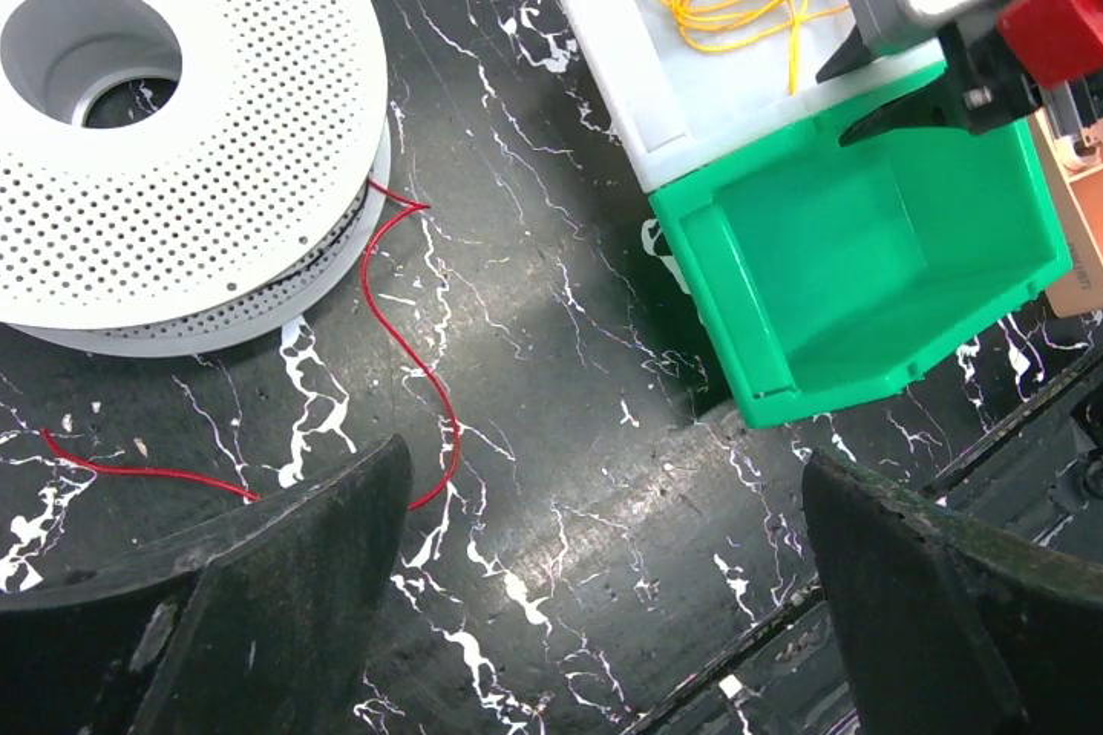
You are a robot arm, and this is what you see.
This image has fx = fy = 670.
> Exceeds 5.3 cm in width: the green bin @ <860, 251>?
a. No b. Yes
b
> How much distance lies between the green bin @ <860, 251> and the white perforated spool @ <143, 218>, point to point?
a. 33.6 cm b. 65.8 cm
a
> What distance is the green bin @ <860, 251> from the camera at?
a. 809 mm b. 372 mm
b
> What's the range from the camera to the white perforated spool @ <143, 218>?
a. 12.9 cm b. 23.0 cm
b
